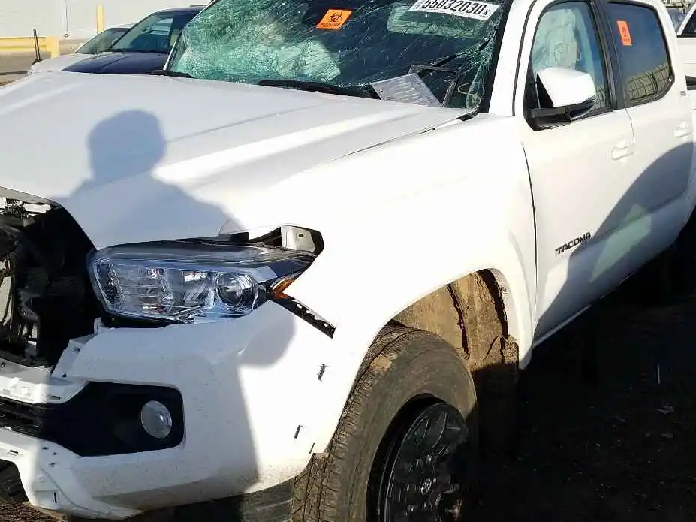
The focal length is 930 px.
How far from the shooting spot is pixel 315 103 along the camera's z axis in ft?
10.5

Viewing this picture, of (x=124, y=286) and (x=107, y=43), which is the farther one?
(x=107, y=43)

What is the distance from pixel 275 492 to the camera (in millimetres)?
2393

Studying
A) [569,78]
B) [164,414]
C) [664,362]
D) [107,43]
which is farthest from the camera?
[107,43]

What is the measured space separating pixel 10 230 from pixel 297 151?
935 mm

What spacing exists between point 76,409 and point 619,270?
283 cm

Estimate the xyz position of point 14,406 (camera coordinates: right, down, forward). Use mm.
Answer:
(-920, 402, 2514)

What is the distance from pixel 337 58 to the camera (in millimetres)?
3713

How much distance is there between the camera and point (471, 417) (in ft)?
10.2

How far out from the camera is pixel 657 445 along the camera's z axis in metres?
4.04

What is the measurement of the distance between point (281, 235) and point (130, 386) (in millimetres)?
549

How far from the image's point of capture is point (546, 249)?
11.5 feet

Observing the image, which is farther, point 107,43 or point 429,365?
point 107,43

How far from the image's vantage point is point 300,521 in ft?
8.17

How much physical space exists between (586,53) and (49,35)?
33.8 metres

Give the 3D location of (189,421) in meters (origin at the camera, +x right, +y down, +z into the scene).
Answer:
(-0.39, 0.39, 2.25)

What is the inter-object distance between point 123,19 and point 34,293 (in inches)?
1509

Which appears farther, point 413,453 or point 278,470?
point 413,453

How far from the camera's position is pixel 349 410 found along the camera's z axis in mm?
2510

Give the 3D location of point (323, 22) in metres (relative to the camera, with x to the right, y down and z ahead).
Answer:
(-0.10, -1.00, 3.88)

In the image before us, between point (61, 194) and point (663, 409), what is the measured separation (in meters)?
3.08

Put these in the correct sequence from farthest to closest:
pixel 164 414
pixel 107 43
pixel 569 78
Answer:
1. pixel 107 43
2. pixel 569 78
3. pixel 164 414

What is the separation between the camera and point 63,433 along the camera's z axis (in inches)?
94.4
